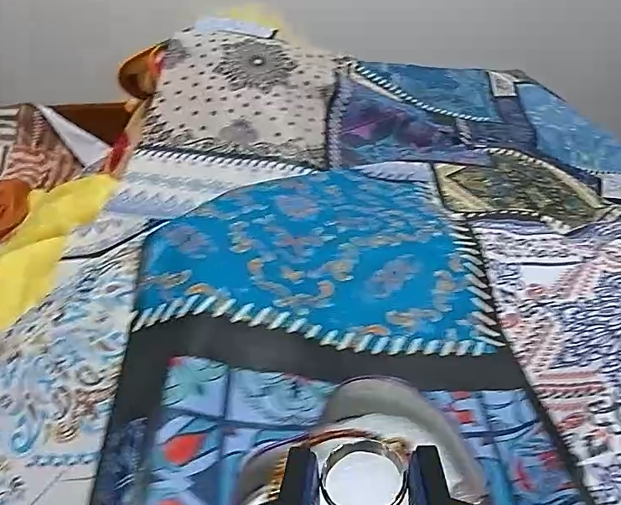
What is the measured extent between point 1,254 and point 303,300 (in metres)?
0.273

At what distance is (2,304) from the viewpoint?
34.6cm

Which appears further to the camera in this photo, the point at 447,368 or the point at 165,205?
the point at 165,205

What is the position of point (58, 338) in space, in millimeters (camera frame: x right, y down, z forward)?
(-141, 42, 258)

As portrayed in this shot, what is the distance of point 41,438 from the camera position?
0.229m

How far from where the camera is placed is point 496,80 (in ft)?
2.814

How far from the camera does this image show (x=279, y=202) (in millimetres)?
366

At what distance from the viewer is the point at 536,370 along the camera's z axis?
10.58 inches

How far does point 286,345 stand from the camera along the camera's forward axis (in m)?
0.264

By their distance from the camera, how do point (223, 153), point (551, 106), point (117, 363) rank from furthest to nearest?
point (551, 106) > point (223, 153) > point (117, 363)

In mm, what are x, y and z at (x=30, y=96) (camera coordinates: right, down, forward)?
(-887, -522, 1410)

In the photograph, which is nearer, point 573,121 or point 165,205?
point 165,205

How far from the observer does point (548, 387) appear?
25.0 centimetres

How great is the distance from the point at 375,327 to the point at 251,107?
0.385 m

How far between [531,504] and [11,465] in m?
0.257

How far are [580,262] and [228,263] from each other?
0.836 ft

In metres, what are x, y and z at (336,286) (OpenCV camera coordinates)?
(0.016, 0.021, 0.316)

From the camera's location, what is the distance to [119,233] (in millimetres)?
411

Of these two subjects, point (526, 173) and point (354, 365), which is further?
point (526, 173)

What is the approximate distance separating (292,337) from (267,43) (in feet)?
1.652

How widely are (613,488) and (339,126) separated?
555 mm

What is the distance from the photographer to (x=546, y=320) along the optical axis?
0.986 ft

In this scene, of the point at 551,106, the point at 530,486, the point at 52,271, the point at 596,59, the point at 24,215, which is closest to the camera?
the point at 530,486
